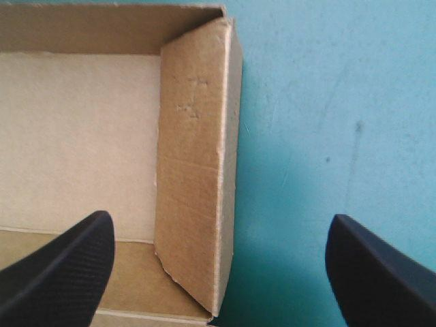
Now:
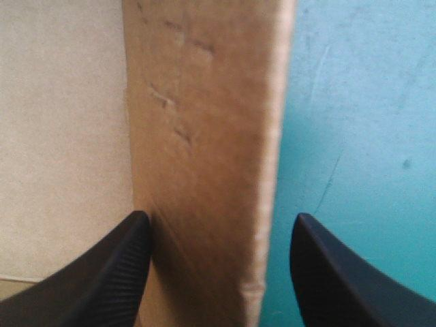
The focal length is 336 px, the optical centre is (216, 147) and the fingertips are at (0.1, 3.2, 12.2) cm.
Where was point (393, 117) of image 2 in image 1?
[316, 134]
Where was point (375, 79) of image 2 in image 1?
[304, 115]
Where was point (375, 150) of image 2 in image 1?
[309, 152]
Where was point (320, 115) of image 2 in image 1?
[277, 134]
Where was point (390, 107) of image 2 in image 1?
[314, 129]
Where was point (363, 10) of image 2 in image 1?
[293, 82]
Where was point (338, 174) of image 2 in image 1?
[291, 167]
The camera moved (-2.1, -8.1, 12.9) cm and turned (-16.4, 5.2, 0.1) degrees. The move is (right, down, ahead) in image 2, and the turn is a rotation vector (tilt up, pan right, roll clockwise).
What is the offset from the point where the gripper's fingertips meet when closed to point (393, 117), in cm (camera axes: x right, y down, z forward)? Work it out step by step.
In image 1: (316, 134)
Lens distortion: small
Corrected for the turn = (316, 134) rotated by (16.4, -5.2, -0.1) degrees = (288, 35)
Shift in x = 288 - 393 = -105 px
Pixels from centre = 288 - 216 = 72 px
Depth = (focal length * move right - pixels from centre * move ahead) / shift = (336 * (-2.1) - 72 * 12.9) / (-105) = (-705.6 - 928.8) / (-105) = -1634.4 / (-105) = 15.6 cm
Right of the camera = (x - centre x) * depth / focal length = (393 - 216) * 15.6 / 336 = 8.2 cm
Down from the camera = (y - centre y) * depth / focal length = (117 - 147) * 15.6 / 336 = -1.4 cm
From the fingertips = (right, down, depth) - fingertips = (8.2, -1.4, 15.6) - (0.1, 3.2, 12.2) = (8.1, -4.6, 3.4) cm
Between the fingers? no
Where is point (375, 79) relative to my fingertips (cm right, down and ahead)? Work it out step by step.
In image 1: (304, 115)
Lens distortion: small
Corrected for the turn = (304, 115) rotated by (16.4, -5.2, -0.1) degrees = (277, 14)
Shift in x = 277 - 375 = -98 px
Pixels from centre = 277 - 216 = 61 px
Depth = (focal length * move right - pixels from centre * move ahead) / shift = (336 * (-2.1) - 61 * 12.9) / (-98) = (-705.6 - 786.9) / (-98) = -1492.5 / (-98) = 15.2 cm
Right of the camera = (x - centre x) * depth / focal length = (375 - 216) * 15.2 / 336 = 7.2 cm
Down from the camera = (y - centre y) * depth / focal length = (79 - 147) * 15.2 / 336 = -3.1 cm
From the fingertips = (right, down, depth) - fingertips = (7.2, -3.1, 15.2) - (0.1, 3.2, 12.2) = (7.1, -6.3, 3.0) cm
Between the fingers? no
